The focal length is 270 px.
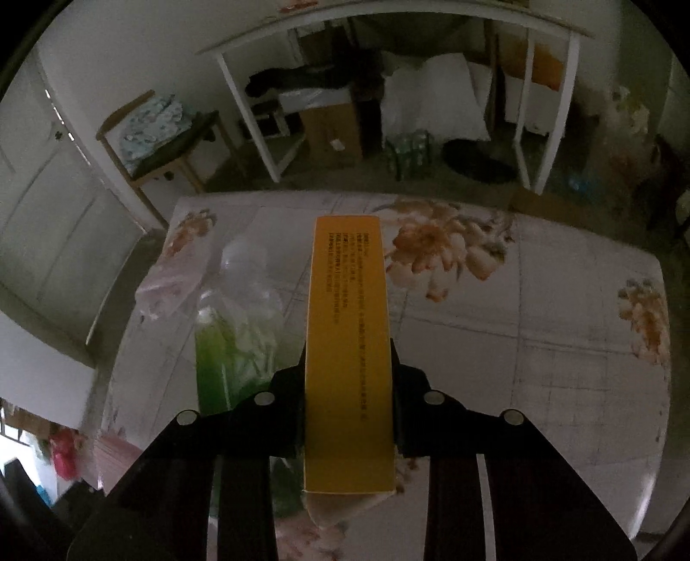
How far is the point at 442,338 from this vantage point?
0.543 feet

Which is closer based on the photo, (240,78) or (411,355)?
(411,355)

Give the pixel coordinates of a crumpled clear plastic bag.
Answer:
[173,281]

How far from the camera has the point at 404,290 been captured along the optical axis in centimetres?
18.6

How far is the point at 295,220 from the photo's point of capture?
24.3 centimetres

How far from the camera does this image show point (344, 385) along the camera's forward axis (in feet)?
0.265

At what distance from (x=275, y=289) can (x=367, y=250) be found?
123 mm

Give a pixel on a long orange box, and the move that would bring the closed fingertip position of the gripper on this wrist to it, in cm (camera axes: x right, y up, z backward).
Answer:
(347, 341), offset (-0.4, 1.8, 4.1)

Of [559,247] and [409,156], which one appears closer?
[559,247]

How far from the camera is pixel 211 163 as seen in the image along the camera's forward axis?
114.5 cm

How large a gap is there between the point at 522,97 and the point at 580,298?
1.058 metres

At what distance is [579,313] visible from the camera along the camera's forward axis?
0.150 metres

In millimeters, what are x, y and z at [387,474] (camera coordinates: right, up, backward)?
(10, -57, -66)

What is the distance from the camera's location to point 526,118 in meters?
0.869

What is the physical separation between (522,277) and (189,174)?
0.897 metres

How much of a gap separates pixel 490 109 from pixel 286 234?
1.151m

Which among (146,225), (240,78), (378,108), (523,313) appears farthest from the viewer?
(146,225)

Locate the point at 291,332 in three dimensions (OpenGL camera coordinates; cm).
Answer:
(-4.5, -3.2, -18.4)

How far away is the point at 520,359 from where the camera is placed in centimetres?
14.8
